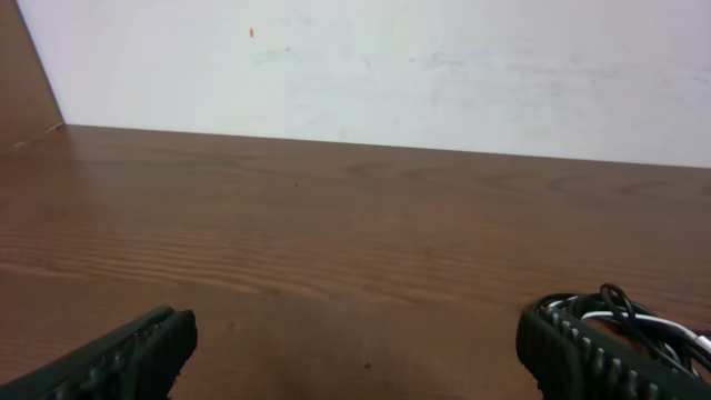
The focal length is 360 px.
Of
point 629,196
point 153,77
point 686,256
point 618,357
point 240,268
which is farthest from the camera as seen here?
point 153,77

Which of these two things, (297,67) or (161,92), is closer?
(297,67)

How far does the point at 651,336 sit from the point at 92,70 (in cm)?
82.2

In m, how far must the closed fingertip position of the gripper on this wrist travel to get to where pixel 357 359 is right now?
0.194

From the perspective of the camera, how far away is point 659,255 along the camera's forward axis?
1.302 feet

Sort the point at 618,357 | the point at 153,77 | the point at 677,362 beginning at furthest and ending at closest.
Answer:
the point at 153,77 → the point at 677,362 → the point at 618,357

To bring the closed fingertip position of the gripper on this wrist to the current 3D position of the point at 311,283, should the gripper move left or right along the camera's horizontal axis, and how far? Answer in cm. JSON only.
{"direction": "left", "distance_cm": 4.3}

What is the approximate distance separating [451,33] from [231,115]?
0.378 m

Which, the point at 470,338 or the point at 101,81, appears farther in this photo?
the point at 101,81

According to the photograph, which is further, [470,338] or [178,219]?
[178,219]

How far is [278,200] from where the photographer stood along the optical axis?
46.3cm

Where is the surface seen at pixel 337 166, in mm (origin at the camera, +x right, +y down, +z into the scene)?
(-32, -52, 549)

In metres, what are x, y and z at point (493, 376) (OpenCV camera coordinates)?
(0.100, 0.129, 0.263)

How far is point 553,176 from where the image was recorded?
1.811ft

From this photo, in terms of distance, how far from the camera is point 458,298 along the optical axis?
328 mm

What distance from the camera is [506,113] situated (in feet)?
1.886

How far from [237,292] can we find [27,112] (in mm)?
569

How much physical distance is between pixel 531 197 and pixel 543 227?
2.79 inches

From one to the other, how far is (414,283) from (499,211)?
18.4cm

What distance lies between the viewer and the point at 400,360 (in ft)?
0.888

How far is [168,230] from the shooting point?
402 millimetres

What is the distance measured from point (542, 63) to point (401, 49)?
0.211 metres

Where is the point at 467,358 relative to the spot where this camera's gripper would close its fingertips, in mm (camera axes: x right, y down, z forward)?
(84, 87, 179)

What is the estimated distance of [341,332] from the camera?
29.0cm

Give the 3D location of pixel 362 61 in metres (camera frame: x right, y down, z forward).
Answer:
(0.007, -0.213, 0.552)

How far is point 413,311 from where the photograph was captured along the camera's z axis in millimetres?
311

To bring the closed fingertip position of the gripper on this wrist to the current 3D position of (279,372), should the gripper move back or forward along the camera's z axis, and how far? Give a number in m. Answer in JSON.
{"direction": "forward", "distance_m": 0.164}
